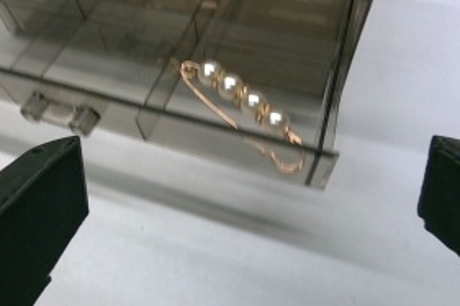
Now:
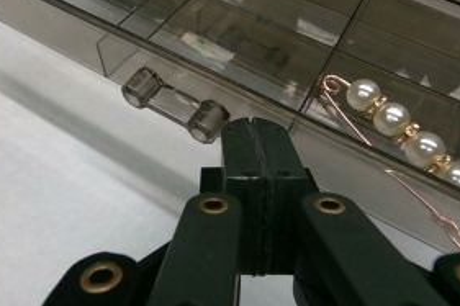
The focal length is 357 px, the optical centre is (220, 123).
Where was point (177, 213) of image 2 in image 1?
[102, 189]
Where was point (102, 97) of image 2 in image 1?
hidden
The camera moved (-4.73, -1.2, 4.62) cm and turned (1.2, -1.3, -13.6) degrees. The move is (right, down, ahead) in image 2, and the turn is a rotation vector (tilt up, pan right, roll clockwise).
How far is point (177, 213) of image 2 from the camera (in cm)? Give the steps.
Match in image 1: (102, 189)
Lens distortion: small
Without the rotation = (102, 189) rotated by (-1.2, 1.3, 13.6) degrees = (97, 168)
Parallax in x = 97 - 177 = -80 px
Pixels from centre = 97 - 220 = -123 px
Depth = (focal length × move right - pixels from centre × move ahead) / parallax = (357 × (-4.73) - (-123) × 4.62) / (-80) = (-1688.61 - (-568.26)) / (-80) = -1120.35 / (-80) = 14.0 cm
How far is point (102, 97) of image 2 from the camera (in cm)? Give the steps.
Match in image 1: hidden, so can't triangulate
Depth ≈ 17.2 cm
